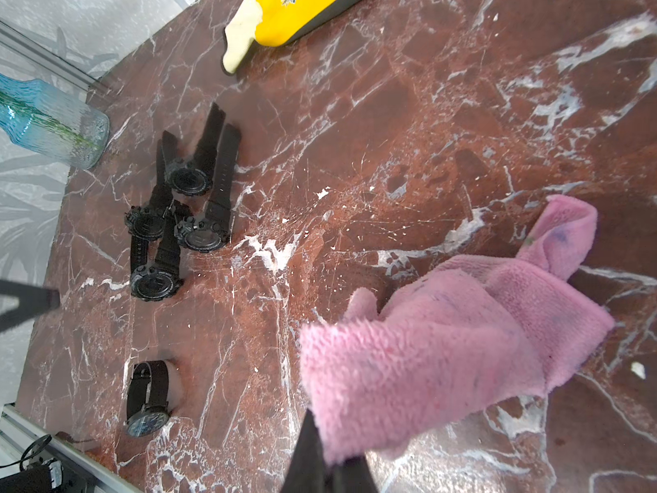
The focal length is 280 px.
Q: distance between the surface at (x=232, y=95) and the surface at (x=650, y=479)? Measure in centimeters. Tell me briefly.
roughly 49.6 cm
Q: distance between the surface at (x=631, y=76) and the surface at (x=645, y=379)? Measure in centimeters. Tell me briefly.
roughly 17.2 cm
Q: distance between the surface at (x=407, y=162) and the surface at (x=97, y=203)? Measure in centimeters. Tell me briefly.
roughly 59.7 cm
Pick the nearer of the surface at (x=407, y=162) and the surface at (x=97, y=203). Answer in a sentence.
It's the surface at (x=407, y=162).
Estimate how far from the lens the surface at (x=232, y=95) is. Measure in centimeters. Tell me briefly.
Approximately 38.8 cm.
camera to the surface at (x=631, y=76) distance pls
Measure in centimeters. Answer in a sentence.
The camera is 17.9 cm from the surface at (x=631, y=76).
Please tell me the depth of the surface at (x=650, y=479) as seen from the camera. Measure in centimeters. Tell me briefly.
14.3 cm from the camera.
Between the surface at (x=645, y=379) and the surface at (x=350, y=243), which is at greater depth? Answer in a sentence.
The surface at (x=350, y=243) is farther.
